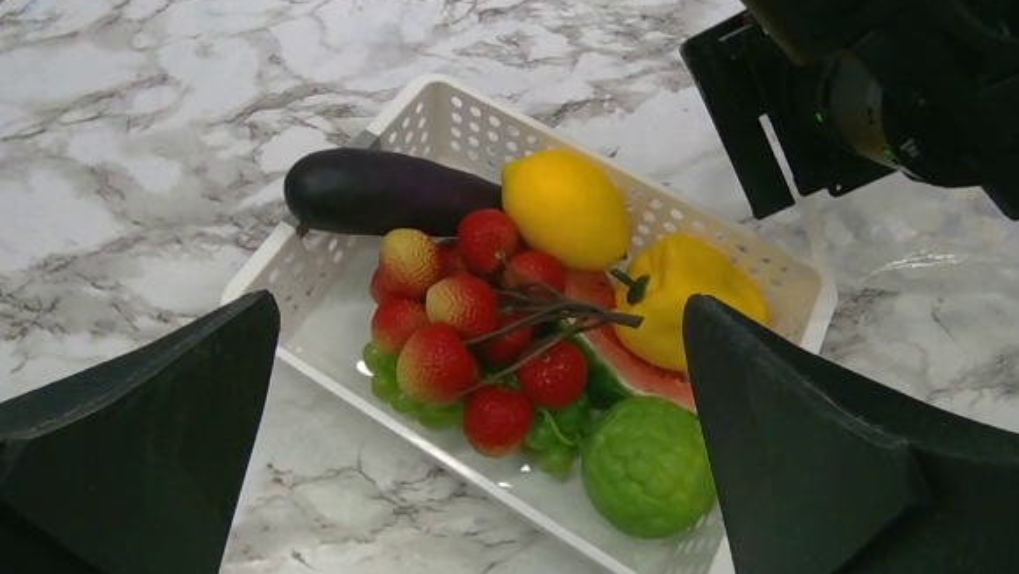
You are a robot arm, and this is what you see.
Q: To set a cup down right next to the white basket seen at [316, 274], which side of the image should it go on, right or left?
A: Left.
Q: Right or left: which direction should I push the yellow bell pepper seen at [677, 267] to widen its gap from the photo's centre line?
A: Right.
